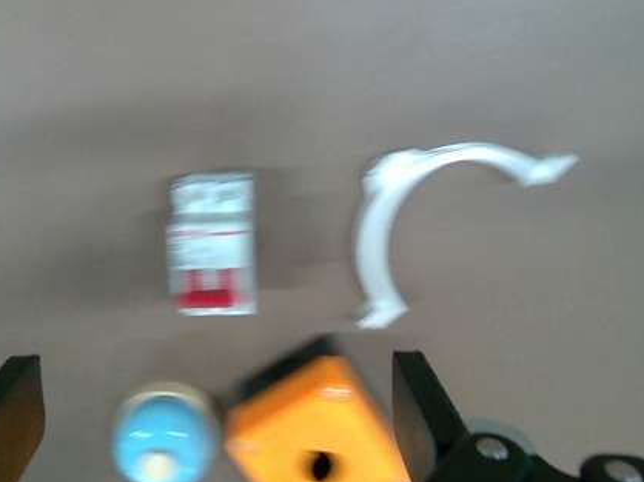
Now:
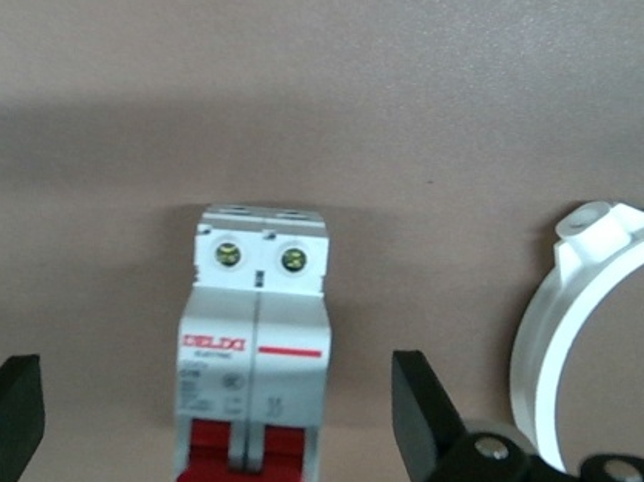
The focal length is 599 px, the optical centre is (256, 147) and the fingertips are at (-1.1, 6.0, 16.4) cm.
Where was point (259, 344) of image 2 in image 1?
[211, 232]
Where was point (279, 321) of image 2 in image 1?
[223, 221]
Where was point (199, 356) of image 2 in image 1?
[180, 241]
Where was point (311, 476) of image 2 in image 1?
[249, 295]
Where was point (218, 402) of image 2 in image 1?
[192, 262]
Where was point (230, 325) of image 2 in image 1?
[196, 225]
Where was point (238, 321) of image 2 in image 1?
[200, 223]
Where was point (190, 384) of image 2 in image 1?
[175, 254]
